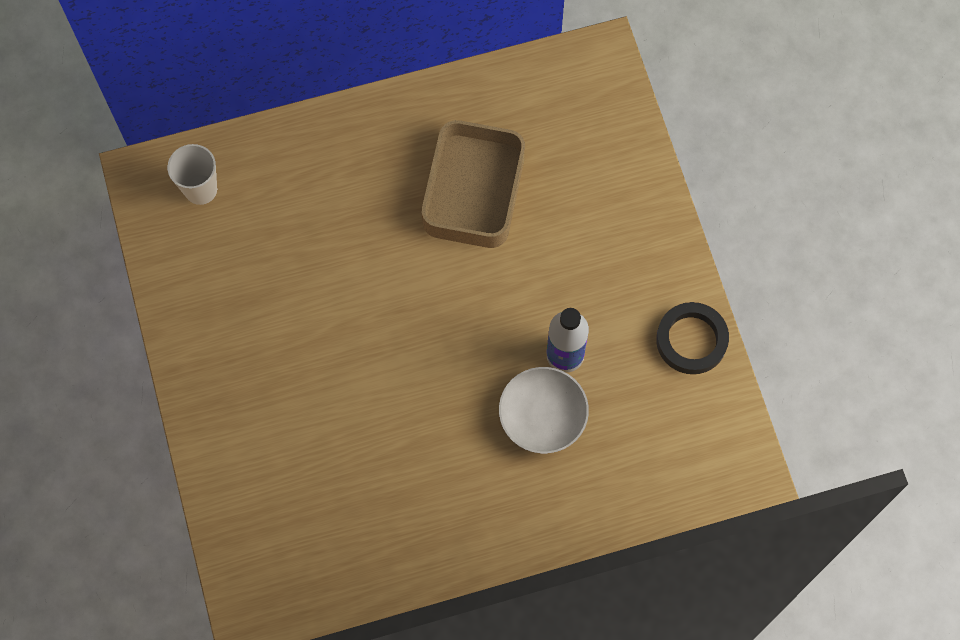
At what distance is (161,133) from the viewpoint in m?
3.434

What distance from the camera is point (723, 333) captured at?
8.628 ft

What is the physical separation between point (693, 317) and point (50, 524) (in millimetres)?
1420

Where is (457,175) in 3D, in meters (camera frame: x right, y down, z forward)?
(-0.036, -0.232, 2.740)

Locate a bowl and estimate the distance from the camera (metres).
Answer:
(543, 410), 2.611 metres

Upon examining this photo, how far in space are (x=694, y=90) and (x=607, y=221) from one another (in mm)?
1027

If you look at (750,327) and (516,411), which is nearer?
(516,411)

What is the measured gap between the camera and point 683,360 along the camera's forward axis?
2.616 m

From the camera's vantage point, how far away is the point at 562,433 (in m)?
2.597

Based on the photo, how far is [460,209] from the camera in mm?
2721

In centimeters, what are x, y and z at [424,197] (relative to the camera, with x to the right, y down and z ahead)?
(-8.7, -19.2, 267.9)

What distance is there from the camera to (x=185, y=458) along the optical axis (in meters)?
2.593

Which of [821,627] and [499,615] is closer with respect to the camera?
[499,615]

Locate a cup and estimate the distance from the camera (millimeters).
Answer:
[194, 173], 2732 millimeters

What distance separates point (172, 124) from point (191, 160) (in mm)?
745

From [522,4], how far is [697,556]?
5.097 ft

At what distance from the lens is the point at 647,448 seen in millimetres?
2595

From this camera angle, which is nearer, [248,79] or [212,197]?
[212,197]

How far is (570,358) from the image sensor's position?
101.10 inches
